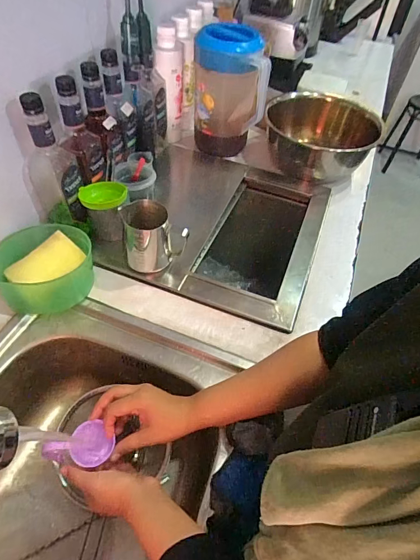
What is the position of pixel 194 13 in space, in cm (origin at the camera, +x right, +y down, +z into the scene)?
(-3.7, -63.9, 85.8)

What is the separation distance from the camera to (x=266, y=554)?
0.297 meters

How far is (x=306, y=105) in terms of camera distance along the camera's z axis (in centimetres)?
94.8

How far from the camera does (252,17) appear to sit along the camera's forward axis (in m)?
1.178

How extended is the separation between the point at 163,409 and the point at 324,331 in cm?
23.9

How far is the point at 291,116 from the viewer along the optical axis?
3.053 feet

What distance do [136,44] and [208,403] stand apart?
2.233ft

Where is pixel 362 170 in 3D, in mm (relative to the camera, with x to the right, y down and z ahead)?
(378, -273, 887)

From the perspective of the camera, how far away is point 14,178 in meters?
0.593

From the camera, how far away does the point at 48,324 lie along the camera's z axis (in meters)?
0.589

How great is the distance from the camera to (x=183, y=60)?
838 mm

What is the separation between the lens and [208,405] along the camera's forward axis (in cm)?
48.5

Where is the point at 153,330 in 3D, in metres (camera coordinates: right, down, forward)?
(-0.093, 0.083, 0.589)

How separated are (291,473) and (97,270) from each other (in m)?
0.494

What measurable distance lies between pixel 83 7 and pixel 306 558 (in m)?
0.852

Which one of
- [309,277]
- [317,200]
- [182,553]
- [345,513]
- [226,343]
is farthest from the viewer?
[317,200]

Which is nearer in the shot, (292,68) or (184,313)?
(184,313)

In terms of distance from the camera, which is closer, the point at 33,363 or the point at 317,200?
the point at 33,363

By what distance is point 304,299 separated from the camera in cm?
64.8

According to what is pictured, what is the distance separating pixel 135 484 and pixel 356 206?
2.433ft

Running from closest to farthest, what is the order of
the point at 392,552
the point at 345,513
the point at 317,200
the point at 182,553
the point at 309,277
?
the point at 392,552 < the point at 345,513 < the point at 182,553 < the point at 309,277 < the point at 317,200

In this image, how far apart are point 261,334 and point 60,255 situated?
0.374 meters

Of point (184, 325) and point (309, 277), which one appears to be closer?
point (184, 325)
